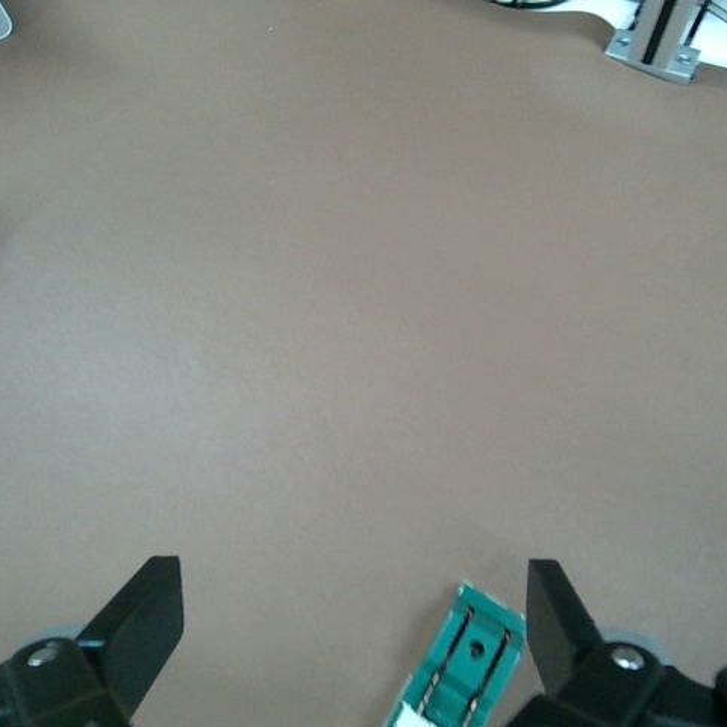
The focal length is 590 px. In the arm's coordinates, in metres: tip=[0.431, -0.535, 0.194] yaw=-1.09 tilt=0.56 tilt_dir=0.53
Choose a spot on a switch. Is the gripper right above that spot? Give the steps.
Switch: at (465, 674)
Spot straight below the gripper: (389, 631)
Gap right in the image ≈ 0.041 m
Gap up in the image ≈ -0.024 m
Image right, in the arm's axes = (cos(yaw), sin(yaw)) = (cos(-1.09), sin(-1.09)) = (0.462, -0.887)
Image up, in the arm's axes = (-sin(yaw), cos(yaw)) = (0.887, 0.462)
Move = gap right * image right + gap up * image up = 0.041 * (0.462, -0.887) + (-0.024) * (0.887, 0.462) = (-0.002, -0.047) m
Goal = tip + move = (0.431, -0.535) + (-0.002, -0.047) = (0.429, -0.582) m
Length of the move = sqrt((-0.002)^2 + (-0.047)^2) = 0.047 m
Lined up (within 0.02 m)? 0.047 >= 0.02, so no
